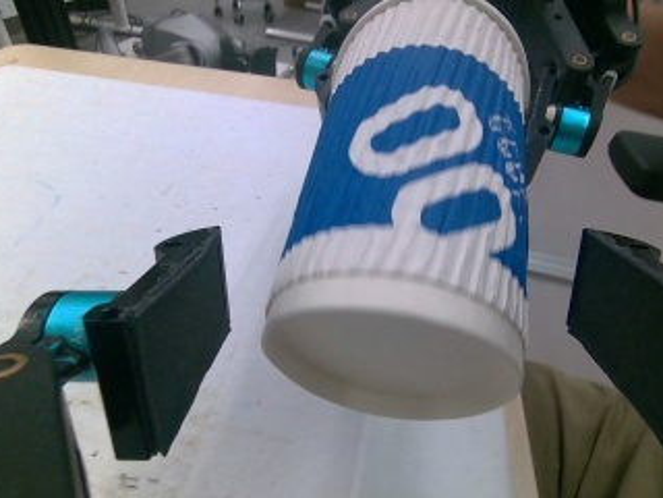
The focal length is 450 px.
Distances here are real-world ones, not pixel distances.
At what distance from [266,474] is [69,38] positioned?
4.462ft

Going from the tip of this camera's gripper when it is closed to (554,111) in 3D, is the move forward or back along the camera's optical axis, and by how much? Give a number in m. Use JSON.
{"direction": "forward", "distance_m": 0.038}

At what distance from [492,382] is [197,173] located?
0.317m

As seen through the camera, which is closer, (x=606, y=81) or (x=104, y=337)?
(x=104, y=337)

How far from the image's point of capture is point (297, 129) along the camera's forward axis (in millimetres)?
437

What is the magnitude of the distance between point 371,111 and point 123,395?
82 mm

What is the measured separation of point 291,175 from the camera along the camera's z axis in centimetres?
37.5

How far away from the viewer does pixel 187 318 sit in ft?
0.282

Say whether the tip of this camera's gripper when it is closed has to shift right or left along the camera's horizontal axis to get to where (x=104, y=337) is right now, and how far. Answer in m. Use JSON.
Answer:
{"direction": "left", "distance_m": 0.050}

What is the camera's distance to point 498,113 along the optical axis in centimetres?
11.2

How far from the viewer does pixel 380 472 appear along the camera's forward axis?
0.197 m

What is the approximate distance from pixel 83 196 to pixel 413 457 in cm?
28.7

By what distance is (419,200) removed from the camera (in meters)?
0.095

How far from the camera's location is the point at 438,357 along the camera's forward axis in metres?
0.094

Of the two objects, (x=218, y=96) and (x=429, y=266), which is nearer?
(x=429, y=266)

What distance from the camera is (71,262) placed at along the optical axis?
285mm

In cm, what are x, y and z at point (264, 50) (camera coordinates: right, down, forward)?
(-26.6, -79.1, 181.0)

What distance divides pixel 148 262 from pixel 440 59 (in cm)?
23.1

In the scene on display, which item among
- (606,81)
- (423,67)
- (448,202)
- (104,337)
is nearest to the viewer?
(104,337)

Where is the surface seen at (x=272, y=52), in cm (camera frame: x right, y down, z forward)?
(-23.5, -79.1, 182.8)

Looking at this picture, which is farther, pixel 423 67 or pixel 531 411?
pixel 531 411

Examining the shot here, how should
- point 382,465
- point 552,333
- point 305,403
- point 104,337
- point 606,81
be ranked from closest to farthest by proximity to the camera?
point 104,337 → point 606,81 → point 382,465 → point 305,403 → point 552,333

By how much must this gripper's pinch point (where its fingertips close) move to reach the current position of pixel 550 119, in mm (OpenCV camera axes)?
(59, -52, 37)

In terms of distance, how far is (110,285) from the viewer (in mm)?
273

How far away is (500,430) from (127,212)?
275 millimetres

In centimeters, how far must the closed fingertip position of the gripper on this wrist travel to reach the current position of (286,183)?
26.5

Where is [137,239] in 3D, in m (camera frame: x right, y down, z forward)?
(-0.127, -0.006, 0.304)
